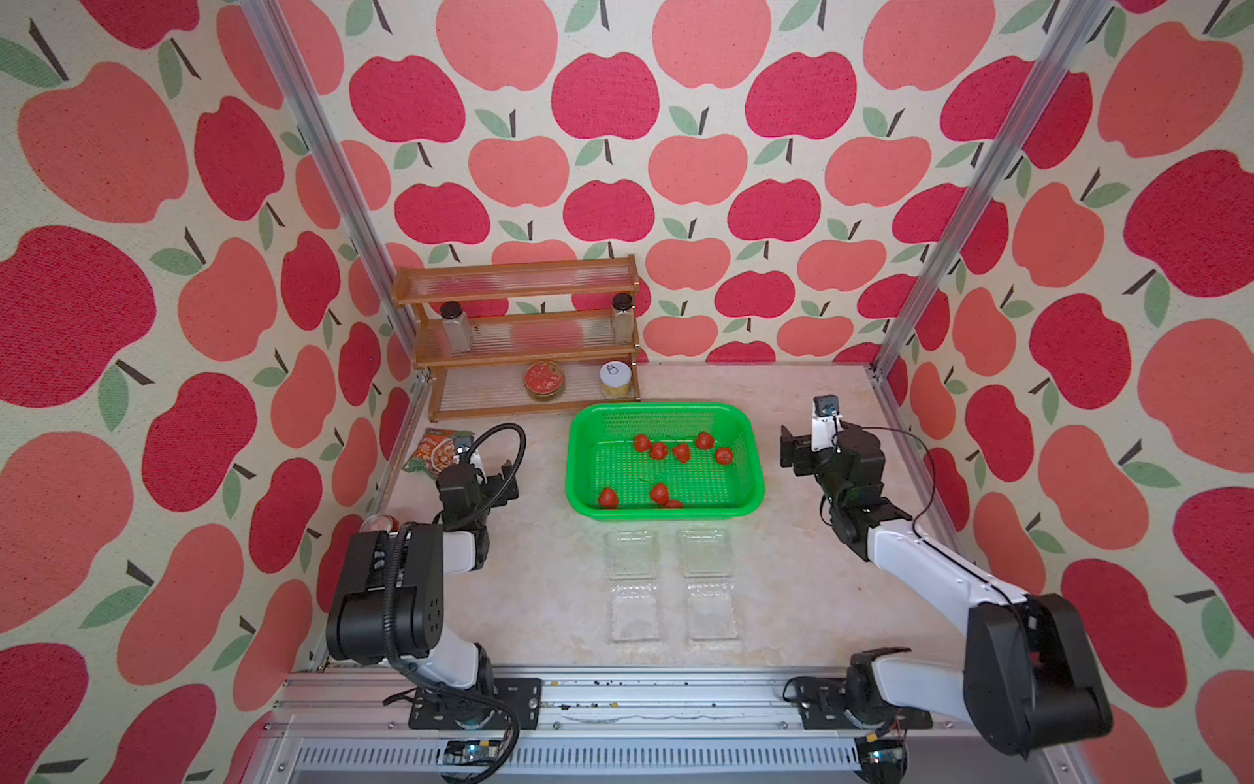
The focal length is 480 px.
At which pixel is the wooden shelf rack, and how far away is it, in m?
(493, 339), 1.168 m
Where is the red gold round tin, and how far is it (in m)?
(544, 380), 1.138 m
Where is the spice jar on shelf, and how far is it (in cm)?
(623, 311), 100.2 cm
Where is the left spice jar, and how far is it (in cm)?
(453, 315), 98.3 cm
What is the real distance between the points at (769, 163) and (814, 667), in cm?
90.5
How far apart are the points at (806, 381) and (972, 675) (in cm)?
82.2
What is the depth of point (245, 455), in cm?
68.2
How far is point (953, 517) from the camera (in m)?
1.003
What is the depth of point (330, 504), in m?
0.886
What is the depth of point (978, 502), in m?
0.926
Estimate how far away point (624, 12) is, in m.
0.740
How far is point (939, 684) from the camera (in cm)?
53.2
